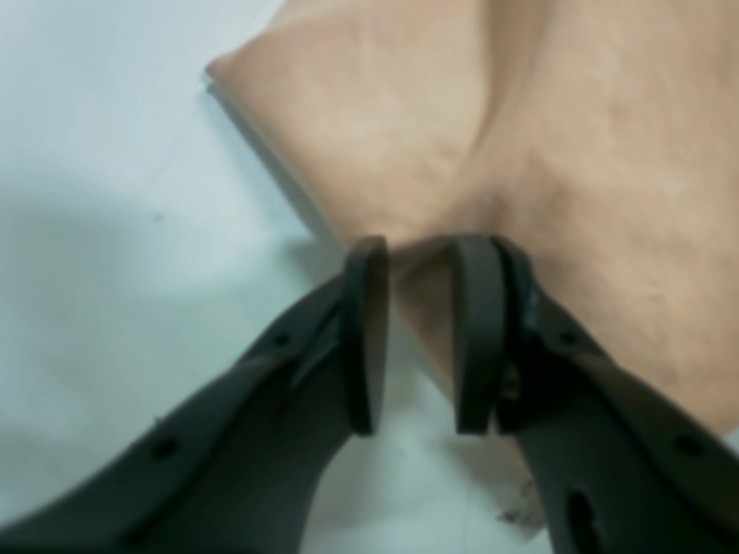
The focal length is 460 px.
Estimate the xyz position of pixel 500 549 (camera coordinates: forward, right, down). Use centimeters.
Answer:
(14.2, 4.3, 8.8)

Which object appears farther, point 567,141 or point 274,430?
point 567,141

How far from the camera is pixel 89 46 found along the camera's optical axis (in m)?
0.157

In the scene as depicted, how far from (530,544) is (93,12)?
214mm

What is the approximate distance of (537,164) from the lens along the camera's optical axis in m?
0.118

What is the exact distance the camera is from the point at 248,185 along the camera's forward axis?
0.148m

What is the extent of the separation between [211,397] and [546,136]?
10.1 centimetres

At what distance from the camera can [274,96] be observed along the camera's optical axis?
12.9cm

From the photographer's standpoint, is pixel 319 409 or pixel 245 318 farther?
pixel 245 318

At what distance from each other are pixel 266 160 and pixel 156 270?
4.9 cm

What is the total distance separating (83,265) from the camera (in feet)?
0.523

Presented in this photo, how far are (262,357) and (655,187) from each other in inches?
4.39

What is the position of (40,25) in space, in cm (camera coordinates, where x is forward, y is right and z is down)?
(15.9, -10.0, -7.8)

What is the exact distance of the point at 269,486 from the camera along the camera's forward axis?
7.4 cm

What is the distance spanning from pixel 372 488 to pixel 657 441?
0.365ft

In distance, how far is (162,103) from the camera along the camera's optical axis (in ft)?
0.503

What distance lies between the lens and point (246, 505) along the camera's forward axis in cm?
6.8

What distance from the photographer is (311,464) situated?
0.289ft

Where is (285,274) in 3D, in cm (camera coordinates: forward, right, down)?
(14.8, -2.5, 0.0)

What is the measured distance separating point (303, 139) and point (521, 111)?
0.058 meters
